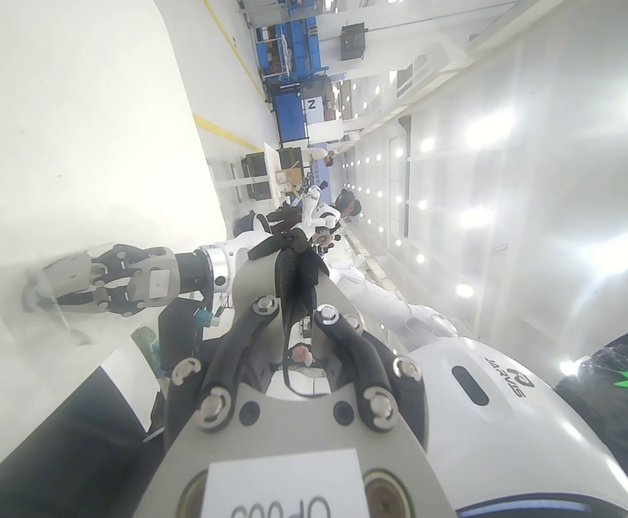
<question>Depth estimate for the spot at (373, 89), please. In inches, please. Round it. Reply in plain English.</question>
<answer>The spot at (373, 89) appears at a camera distance of 236 inches.</answer>
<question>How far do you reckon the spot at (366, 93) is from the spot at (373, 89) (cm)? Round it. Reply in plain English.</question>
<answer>distance from the spot at (366, 93) to the spot at (373, 89) is roughly 21 centimeters</answer>
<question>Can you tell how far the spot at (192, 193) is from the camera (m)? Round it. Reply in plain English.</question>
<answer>Relative to the camera, the spot at (192, 193) sits at a depth of 0.57 meters.</answer>
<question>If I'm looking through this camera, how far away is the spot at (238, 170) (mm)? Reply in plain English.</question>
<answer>The distance from the camera to the spot at (238, 170) is 2936 millimeters.</answer>
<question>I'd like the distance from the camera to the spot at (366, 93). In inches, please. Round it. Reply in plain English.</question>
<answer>The distance between the lens and the spot at (366, 93) is 240 inches.</answer>
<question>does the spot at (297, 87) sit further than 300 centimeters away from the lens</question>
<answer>yes</answer>
